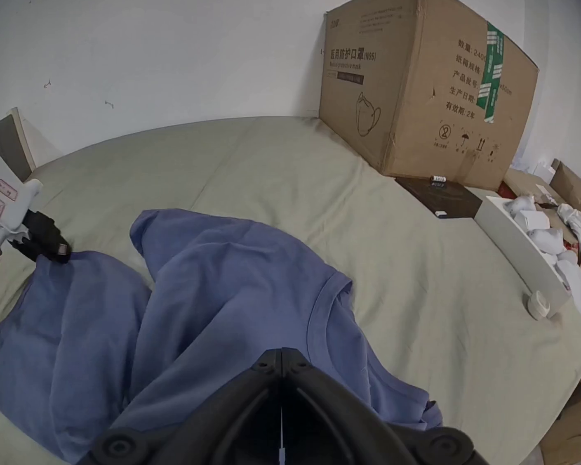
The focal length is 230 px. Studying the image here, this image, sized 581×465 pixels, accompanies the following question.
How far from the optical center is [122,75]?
0.670 m

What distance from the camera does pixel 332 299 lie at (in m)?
0.224

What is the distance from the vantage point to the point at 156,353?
16.5 cm

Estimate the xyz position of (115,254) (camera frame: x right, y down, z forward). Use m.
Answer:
(-0.256, 0.027, 0.278)

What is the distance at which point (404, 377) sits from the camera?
0.600 ft

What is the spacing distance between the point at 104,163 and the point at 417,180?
90.3cm

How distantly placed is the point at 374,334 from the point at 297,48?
3.401 feet

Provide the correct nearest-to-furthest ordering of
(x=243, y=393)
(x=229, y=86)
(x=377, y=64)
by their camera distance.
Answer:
(x=243, y=393), (x=377, y=64), (x=229, y=86)

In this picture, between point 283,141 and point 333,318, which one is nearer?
point 333,318

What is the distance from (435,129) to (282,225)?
0.451m

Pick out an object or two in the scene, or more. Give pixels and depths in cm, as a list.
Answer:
- bed (377, 246): 32.7 cm

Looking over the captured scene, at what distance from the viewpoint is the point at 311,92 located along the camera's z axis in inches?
36.14

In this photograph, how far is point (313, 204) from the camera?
39.5 centimetres

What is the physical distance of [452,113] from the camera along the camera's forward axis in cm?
43.8

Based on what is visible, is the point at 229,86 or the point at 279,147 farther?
the point at 229,86

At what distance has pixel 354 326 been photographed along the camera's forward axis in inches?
7.98

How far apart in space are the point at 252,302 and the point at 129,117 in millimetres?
1060

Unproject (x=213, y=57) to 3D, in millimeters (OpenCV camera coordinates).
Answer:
(-294, -712, 742)
